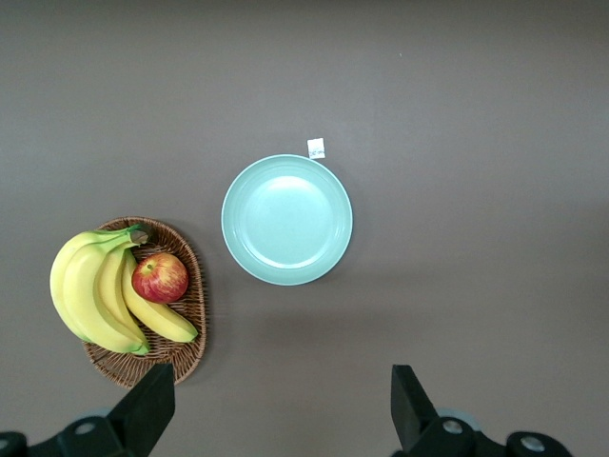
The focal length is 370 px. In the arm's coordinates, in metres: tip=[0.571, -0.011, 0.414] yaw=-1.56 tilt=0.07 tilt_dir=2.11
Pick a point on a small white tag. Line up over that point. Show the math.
Small white tag: pixel (317, 147)
Spot straight below the gripper: (316, 240)
Gap right in the picture ≈ 0.003 m
Gap up in the picture ≈ 0.142 m
Picture right, in the arm's axes = (cos(yaw), sin(yaw)) = (cos(-1.56), sin(-1.56)) = (0.011, -1.000)
Picture up, in the arm's axes = (-sin(yaw), cos(yaw)) = (1.000, 0.011)
Move = gap right × picture right + gap up × picture up = 0.003 × (0.011, -1.000) + 0.142 × (1.000, 0.011) = (0.142, -0.001) m
New position = tip + move = (0.571, -0.011) + (0.142, -0.001) = (0.713, -0.012) m
Length of the move = √(0.142² + (-0.001)²) = 0.142 m
Lined up before moving (within 0.02 m)? 0.142 ≥ 0.02, so no
